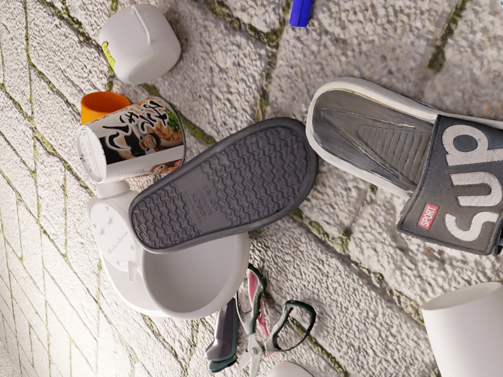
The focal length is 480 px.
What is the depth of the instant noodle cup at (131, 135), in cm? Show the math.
Opposite edges: (82, 165), (181, 126)
Real size ≈ 15.8 cm
Apparent size = √((181 - 82)² + (165 - 126)²) = 106 px
Distance from the camera = focal length × real size / apparent size = 480 × 15.8 / 106 = 71.5 cm
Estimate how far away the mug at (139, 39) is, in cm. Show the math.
Opposite edges: (120, 9), (157, 78)
Real size ≈ 10.1 cm
Apparent size = √((157 - 120)² + (78 - 9)²) = 78 px
Distance from the camera = focal length × real size / apparent size = 480 × 10.1 / 78 = 62.2 cm
